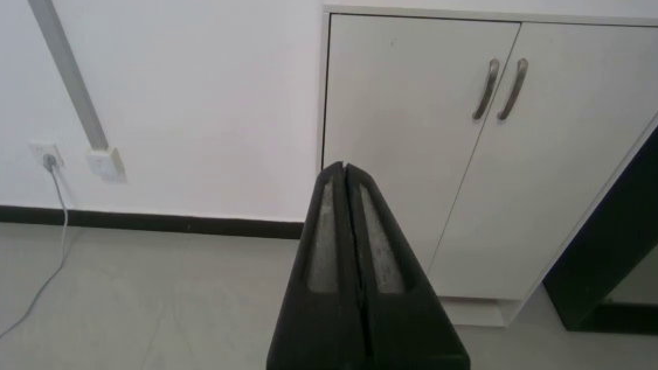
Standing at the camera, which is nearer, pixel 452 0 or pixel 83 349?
pixel 452 0

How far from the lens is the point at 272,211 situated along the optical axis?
0.999 m

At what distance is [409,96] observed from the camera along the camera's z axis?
50.4 centimetres

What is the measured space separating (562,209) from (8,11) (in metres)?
1.025

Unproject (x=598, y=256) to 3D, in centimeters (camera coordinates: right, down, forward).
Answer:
(54.5, 14.4, 79.6)

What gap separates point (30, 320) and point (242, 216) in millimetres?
535

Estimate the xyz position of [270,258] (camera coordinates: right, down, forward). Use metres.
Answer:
(-0.153, 0.192, 1.000)

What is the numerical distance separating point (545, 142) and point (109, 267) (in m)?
0.988

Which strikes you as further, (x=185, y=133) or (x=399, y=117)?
(x=185, y=133)

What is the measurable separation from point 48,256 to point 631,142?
1.251 meters

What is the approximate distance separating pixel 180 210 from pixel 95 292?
27.8cm

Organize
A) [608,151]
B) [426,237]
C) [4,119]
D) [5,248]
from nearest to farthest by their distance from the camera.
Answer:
[608,151], [426,237], [4,119], [5,248]

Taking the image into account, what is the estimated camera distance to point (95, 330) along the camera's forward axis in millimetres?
837

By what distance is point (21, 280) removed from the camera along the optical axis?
3.015ft

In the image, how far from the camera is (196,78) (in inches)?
30.01

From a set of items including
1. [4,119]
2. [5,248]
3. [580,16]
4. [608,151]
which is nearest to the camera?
[580,16]

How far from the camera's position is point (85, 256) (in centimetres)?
97.6

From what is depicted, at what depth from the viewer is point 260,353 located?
2.657ft

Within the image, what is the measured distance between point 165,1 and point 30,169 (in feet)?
1.943

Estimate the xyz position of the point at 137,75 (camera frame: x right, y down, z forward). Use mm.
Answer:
(-383, -219, 758)

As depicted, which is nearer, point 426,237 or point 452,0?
point 452,0

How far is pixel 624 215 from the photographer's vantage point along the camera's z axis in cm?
73.9

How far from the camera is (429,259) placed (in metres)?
0.738
